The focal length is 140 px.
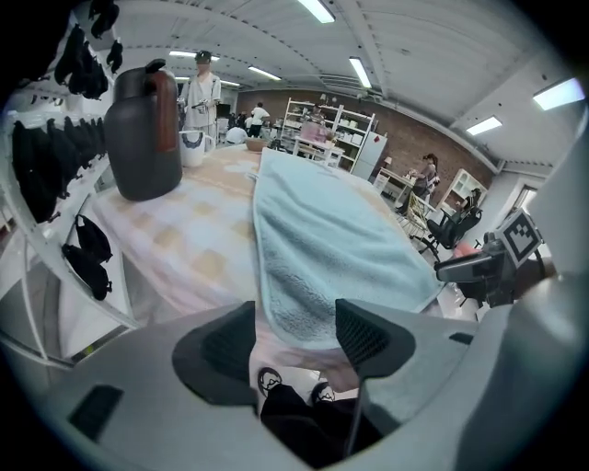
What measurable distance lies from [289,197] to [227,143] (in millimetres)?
4227

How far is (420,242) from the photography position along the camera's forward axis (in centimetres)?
216.0

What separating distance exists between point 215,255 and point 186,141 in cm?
32.9

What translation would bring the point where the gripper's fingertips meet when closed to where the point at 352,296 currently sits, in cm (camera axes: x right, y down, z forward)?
(5.4, 1.6, 2.9)

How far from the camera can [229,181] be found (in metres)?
0.281

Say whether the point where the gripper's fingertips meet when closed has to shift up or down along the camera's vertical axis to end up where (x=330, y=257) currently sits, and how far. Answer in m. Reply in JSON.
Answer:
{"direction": "up", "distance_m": 0.022}

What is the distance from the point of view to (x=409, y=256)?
21.8 cm

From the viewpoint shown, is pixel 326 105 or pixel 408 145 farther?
pixel 326 105

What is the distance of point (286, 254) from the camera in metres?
0.164

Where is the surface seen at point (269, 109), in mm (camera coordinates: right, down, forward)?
(-1047, -4844, 4327)

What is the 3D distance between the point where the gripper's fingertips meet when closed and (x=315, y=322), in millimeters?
31

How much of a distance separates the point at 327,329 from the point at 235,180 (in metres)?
0.320

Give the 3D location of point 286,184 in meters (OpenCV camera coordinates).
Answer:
(-0.021, -0.113, 0.310)

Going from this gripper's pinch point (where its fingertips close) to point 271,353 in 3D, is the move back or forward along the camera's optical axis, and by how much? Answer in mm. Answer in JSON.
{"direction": "back", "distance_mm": 19}

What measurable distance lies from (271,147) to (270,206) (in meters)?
2.412

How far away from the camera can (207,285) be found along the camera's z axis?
4.45 inches

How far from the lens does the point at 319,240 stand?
195 millimetres

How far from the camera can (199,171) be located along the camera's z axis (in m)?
0.290

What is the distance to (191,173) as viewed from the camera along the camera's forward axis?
0.905ft

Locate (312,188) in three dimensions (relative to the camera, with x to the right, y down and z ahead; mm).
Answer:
(41, -113, 336)

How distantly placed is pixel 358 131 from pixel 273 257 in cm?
455.2

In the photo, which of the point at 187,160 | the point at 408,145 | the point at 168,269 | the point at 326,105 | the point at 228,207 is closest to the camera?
the point at 168,269

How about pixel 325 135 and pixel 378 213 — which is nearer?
pixel 378 213

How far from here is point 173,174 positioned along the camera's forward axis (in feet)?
0.646

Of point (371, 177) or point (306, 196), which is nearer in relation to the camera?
point (306, 196)

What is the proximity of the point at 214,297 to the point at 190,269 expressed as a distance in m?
0.041

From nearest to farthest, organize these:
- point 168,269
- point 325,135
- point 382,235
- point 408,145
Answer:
point 168,269, point 382,235, point 325,135, point 408,145
